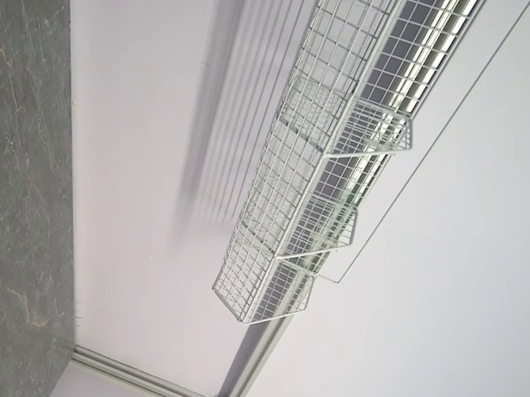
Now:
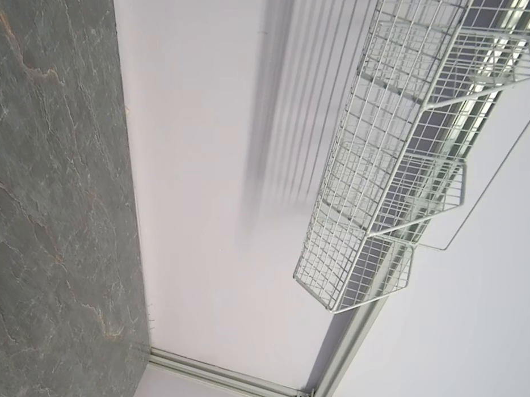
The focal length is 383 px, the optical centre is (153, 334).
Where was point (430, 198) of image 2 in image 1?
[330, 236]
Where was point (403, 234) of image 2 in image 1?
[306, 264]
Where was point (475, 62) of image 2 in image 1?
[369, 128]
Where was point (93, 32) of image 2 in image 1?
[46, 22]
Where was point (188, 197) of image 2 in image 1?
[125, 201]
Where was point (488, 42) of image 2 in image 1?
[378, 114]
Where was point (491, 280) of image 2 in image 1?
[371, 314]
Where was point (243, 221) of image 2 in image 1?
[174, 232]
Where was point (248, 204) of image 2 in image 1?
[179, 217]
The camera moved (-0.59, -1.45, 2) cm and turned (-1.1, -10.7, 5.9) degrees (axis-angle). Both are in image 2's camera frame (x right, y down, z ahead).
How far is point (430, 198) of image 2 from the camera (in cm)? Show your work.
Match in image 1: (330, 236)
Lens distortion: small, but non-square pixels can throw off triangulation
Depth by eye ≈ 44.7 cm
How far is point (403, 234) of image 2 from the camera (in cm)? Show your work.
Match in image 1: (306, 264)
Lens distortion: small, but non-square pixels can throw off triangulation
Depth by eye ≈ 49.1 cm
